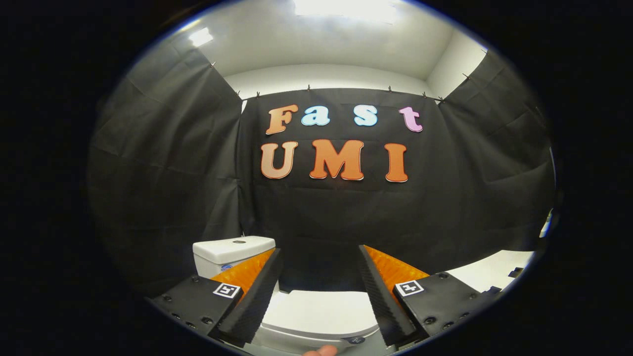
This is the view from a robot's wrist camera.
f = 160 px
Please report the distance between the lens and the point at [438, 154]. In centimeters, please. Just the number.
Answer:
107.9
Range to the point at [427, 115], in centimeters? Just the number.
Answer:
118.0
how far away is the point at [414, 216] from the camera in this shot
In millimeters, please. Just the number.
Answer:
1027
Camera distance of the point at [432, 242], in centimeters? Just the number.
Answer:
93.3
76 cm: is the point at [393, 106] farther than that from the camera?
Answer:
yes
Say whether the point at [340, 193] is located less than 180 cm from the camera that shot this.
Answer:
yes
